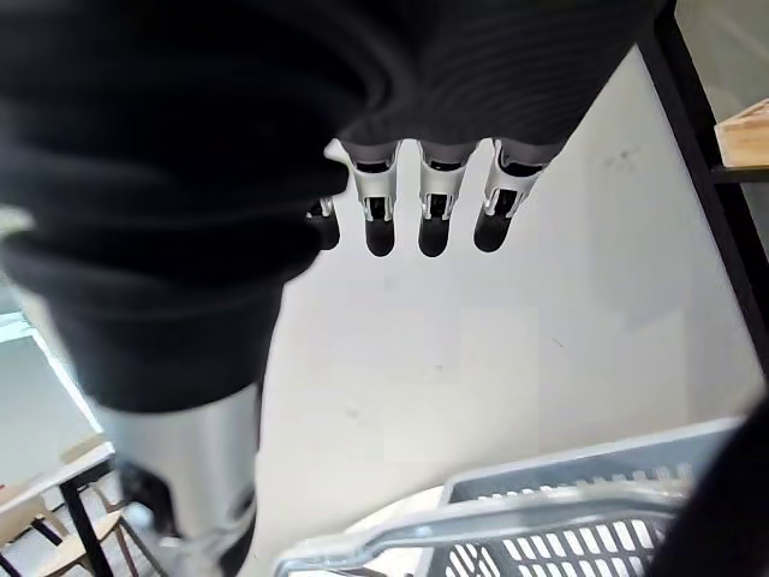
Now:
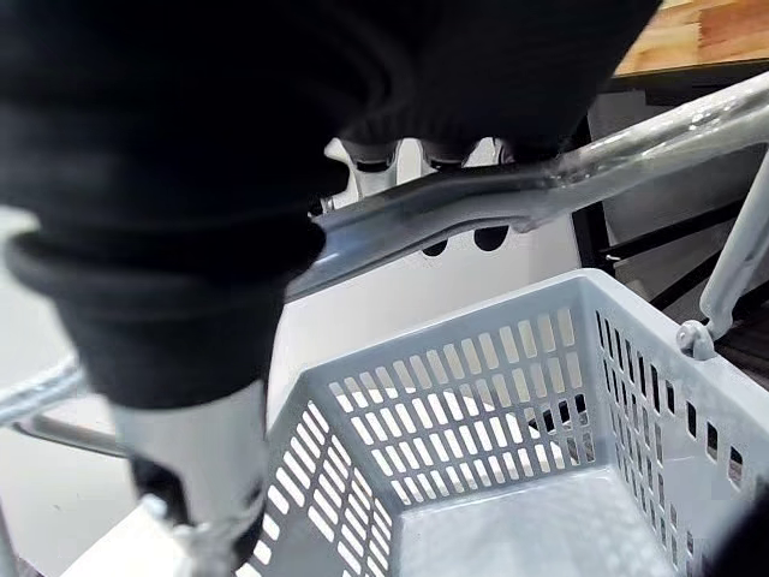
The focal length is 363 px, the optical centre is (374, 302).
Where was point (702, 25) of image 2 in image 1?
out of view
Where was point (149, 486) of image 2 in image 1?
on the gripper
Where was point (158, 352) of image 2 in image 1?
on the gripper
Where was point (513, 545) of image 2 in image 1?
out of view
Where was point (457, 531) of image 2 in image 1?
out of view
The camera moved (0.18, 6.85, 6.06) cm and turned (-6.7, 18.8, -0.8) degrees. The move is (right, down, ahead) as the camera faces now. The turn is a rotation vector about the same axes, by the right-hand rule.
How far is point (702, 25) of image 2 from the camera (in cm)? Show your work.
In image 1: out of view, so can't triangulate
Depth ≈ 39.2 cm
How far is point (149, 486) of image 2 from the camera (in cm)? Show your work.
In image 1: it moves with the camera, so can't triangulate
Depth ≈ 7.9 cm
